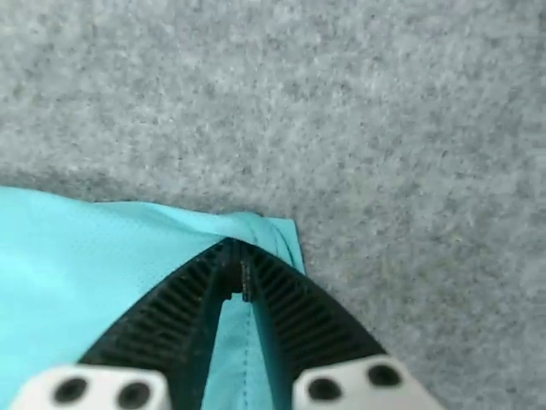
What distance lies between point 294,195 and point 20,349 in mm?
103

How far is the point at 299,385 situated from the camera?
7.5 centimetres

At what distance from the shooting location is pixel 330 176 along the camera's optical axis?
0.12m

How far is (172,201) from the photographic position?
12.3cm

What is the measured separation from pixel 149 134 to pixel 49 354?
0.08 m

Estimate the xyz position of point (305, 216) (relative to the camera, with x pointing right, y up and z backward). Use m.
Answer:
(0.012, -0.006, -0.124)

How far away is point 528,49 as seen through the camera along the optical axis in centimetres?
11.4

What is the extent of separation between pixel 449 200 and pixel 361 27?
0.196 feet

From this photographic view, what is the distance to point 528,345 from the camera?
13.4cm

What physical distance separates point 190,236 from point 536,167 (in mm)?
110

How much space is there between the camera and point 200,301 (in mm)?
100

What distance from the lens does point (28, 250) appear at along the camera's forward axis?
12.0 centimetres

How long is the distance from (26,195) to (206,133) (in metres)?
0.06

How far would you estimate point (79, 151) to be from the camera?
120mm

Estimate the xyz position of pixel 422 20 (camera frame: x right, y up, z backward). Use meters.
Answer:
(0.045, 0.052, -0.113)

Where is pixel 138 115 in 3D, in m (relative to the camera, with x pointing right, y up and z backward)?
(-0.039, 0.025, -0.118)

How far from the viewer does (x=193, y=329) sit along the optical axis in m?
0.09

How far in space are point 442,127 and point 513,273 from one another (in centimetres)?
5.5
